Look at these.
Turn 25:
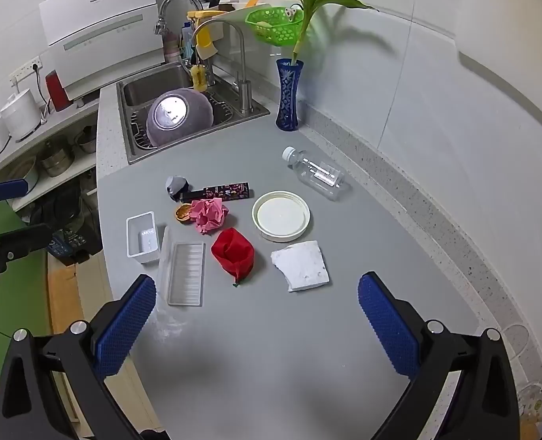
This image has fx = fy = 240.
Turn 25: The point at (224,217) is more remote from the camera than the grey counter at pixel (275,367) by 129 millimetres.
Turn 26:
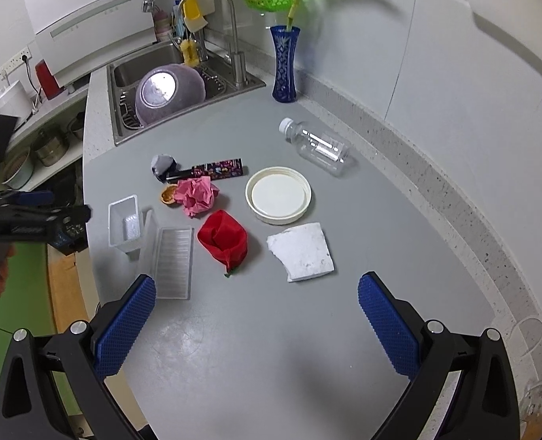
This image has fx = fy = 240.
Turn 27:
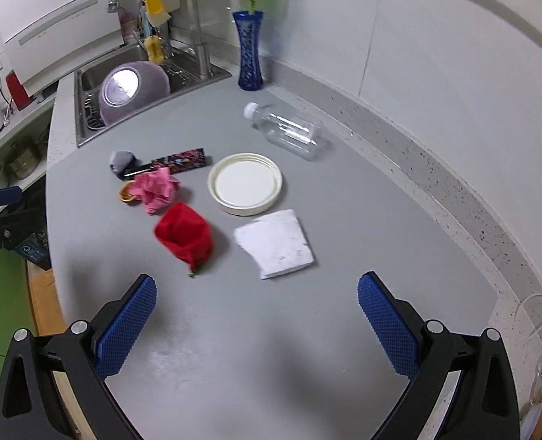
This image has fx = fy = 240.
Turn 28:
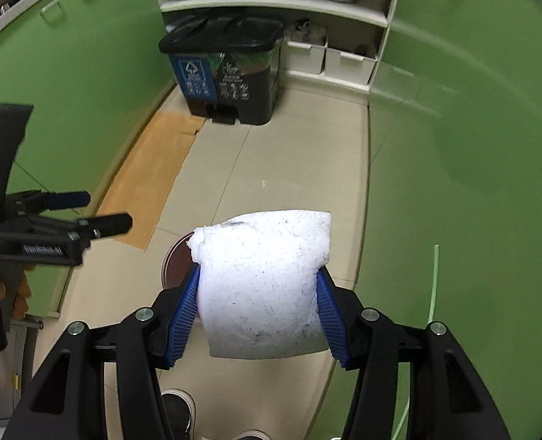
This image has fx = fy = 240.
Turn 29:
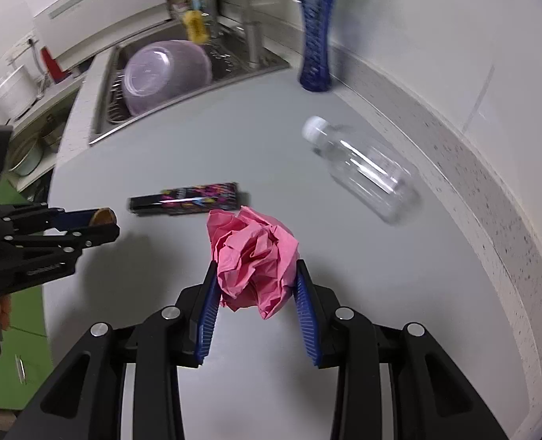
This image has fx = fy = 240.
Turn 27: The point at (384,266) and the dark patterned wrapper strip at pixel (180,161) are 306 millimetres apart.
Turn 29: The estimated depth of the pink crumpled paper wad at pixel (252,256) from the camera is 116 millimetres.
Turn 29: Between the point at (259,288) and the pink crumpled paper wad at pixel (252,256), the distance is 18 millimetres.
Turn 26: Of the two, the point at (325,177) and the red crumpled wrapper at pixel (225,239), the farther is the point at (325,177).
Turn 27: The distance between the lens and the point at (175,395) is 185 millimetres.
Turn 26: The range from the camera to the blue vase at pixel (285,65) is 428 millimetres.
